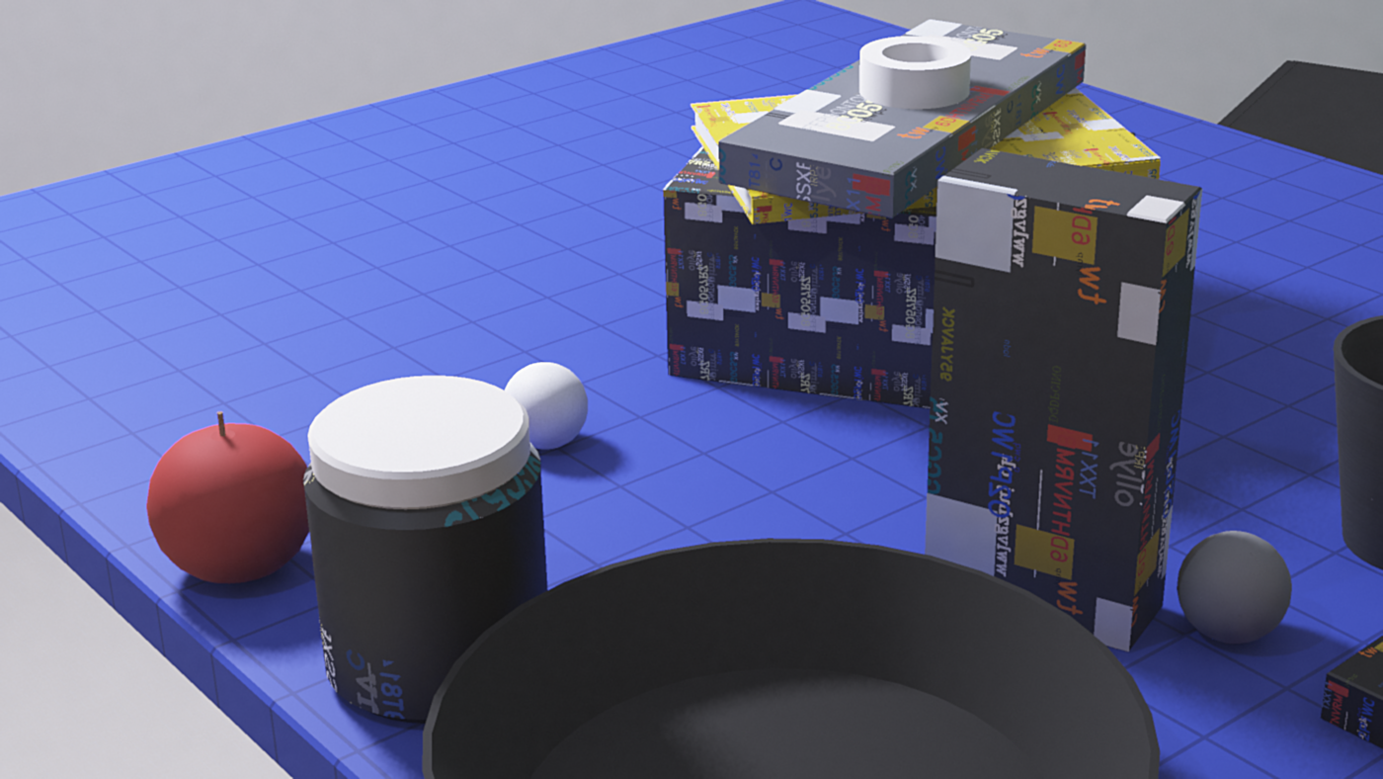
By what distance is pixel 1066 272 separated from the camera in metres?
0.755

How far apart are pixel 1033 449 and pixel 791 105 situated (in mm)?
261

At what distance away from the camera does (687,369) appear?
40.35 inches

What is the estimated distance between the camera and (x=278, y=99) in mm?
3445

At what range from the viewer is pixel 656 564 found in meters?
0.789

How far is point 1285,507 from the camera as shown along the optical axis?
0.904m

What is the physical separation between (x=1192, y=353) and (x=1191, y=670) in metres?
0.283

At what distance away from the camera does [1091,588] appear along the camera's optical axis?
0.803 meters

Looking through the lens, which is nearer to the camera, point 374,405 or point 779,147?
point 374,405

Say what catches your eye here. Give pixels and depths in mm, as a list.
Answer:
- box [1060,381]: 774 mm

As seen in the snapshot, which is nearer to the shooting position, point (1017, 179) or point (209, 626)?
point (1017, 179)

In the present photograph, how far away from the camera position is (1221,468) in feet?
3.072

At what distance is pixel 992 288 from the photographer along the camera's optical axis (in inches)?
30.48

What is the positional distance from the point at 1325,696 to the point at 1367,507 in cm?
11.7

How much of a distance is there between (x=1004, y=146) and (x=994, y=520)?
243 mm

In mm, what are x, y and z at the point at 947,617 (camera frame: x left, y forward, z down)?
(-95, 778, 84)

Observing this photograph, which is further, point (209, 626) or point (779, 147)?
point (779, 147)

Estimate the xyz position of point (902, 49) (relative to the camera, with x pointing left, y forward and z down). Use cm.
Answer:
(-10.1, 100.6, -16.2)
